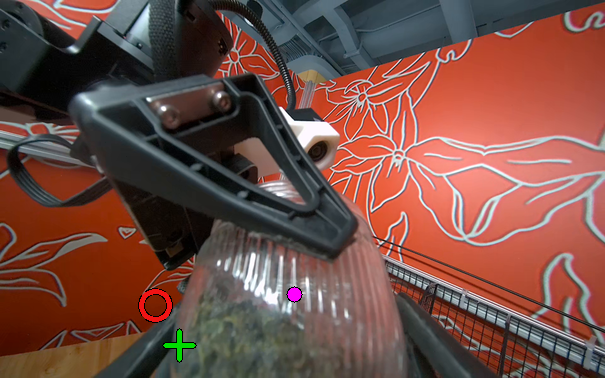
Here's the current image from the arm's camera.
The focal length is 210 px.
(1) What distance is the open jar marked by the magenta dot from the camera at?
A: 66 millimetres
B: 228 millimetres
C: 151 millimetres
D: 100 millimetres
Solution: A
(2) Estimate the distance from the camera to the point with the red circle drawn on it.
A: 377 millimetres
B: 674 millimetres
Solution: B
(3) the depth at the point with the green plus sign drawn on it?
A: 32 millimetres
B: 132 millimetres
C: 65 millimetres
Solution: C
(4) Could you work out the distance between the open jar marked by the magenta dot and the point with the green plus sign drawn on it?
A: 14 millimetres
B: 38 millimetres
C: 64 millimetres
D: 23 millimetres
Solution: B
